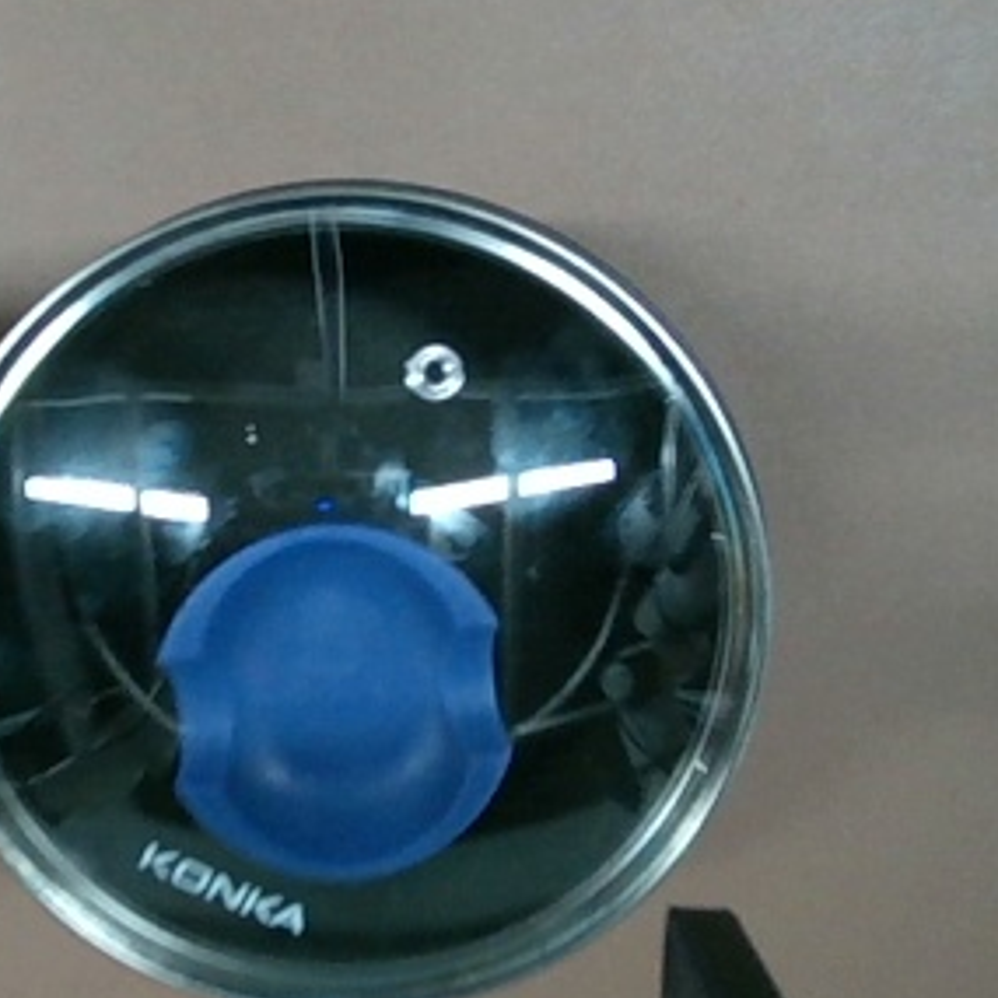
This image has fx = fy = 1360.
(1) For my lab report, what is the width of the blue knob? Round it. Tell me briefly.
Solution: Roughly 2 inches.
(2) What's the depth of the blue knob in this frame? Round it. Answer in a sentence.
Solution: The camera is 9 inches from the blue knob.
